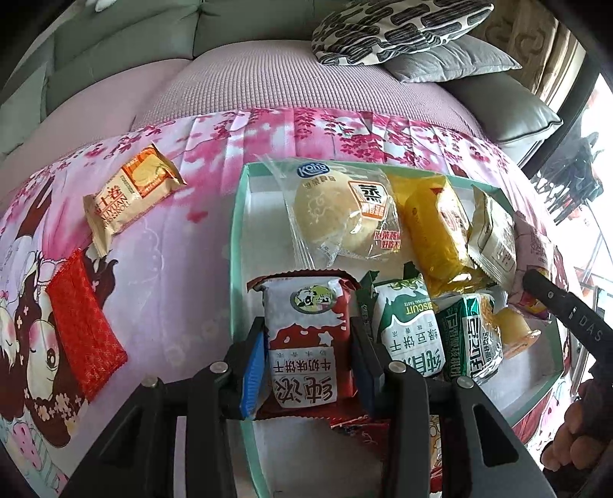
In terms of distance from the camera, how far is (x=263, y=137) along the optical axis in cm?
22.3

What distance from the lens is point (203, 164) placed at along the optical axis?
19.7cm

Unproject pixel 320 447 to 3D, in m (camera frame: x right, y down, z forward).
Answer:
(0.009, 0.110, 0.109)

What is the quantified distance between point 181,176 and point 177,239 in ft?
0.188

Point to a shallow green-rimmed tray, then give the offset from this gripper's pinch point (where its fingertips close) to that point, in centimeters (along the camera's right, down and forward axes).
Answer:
[235, 244], offset (-4.1, -4.6, 0.3)

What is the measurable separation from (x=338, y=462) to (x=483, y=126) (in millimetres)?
650

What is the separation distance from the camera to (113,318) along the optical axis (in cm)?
12.7

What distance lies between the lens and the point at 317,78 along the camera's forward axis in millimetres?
305

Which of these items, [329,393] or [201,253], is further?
[201,253]

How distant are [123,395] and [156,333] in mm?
56

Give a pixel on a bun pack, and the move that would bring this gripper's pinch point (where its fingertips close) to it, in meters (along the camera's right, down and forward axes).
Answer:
[337, 215], offset (0.017, -0.060, -0.010)

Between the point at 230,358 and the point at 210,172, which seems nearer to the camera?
the point at 230,358

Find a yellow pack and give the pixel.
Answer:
(436, 237)

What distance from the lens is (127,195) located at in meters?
0.142

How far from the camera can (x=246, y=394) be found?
0.227 feet

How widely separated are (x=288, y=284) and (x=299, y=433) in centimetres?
9.1

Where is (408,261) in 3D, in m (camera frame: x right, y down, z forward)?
(0.071, -0.002, 0.151)

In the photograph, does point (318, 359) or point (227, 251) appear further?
point (227, 251)

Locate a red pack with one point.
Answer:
(82, 325)

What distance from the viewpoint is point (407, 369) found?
7.3 centimetres

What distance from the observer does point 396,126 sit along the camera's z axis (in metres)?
0.269
